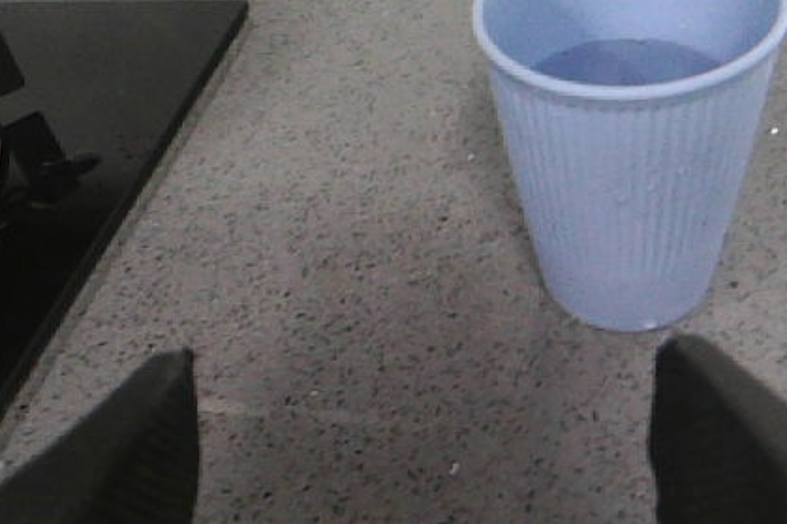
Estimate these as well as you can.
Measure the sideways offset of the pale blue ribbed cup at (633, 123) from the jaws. Approximately 5.0 centimetres right.
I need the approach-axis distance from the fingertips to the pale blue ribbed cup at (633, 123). I'd say 11.1 centimetres.
